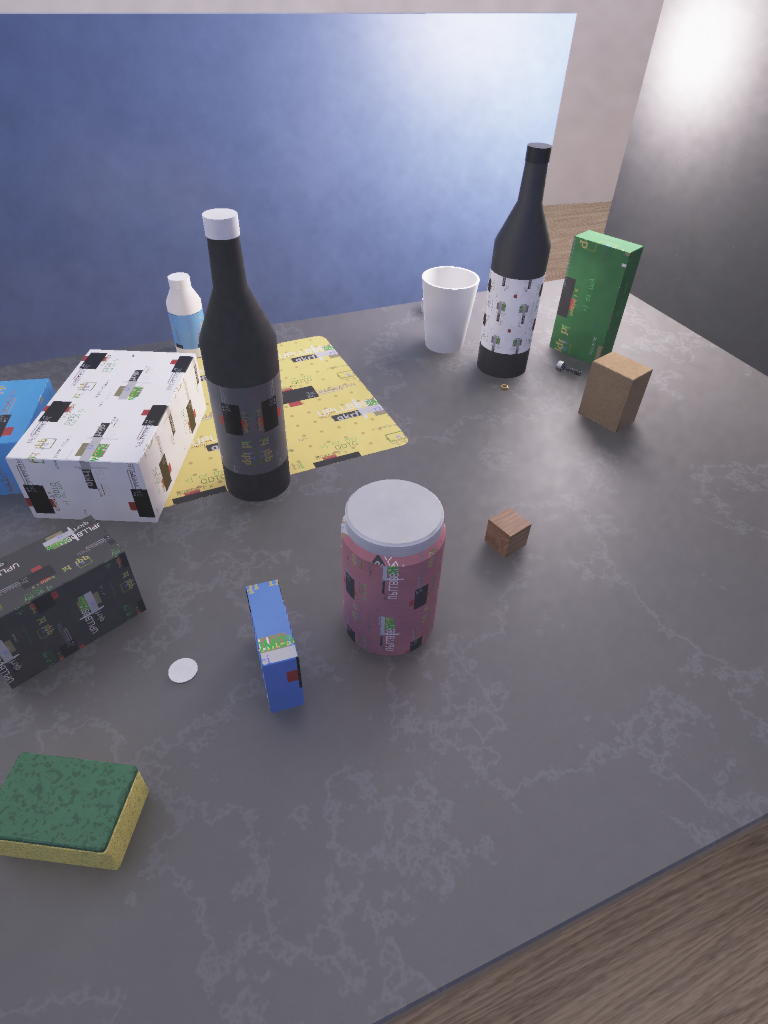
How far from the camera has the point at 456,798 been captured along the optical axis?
18.46 inches

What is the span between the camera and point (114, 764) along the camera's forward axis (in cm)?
44.0

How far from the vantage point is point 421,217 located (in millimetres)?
1288

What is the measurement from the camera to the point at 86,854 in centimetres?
40.8

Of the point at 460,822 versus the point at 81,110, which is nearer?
the point at 460,822

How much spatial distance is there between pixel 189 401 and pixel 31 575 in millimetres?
327

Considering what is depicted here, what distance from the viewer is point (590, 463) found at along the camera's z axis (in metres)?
0.780

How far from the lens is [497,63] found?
115.3 cm

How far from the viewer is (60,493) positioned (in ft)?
2.144

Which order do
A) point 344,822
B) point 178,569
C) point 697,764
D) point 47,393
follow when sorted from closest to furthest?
point 344,822
point 697,764
point 178,569
point 47,393

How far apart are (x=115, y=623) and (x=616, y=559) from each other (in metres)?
0.509

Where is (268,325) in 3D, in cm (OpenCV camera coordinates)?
(-11.3, -18.3, 60.2)

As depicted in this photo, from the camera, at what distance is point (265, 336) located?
23.40 inches

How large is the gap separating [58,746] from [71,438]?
12.45 inches

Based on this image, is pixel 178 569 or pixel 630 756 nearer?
pixel 630 756

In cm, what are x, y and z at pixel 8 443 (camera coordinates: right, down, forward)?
(-40.5, -7.4, 66.2)

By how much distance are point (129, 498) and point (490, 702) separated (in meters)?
0.424

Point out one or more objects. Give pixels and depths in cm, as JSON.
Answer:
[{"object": "coin", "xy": [183, 670], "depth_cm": 54.2}, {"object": "jar", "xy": [391, 565], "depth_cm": 47.3}]
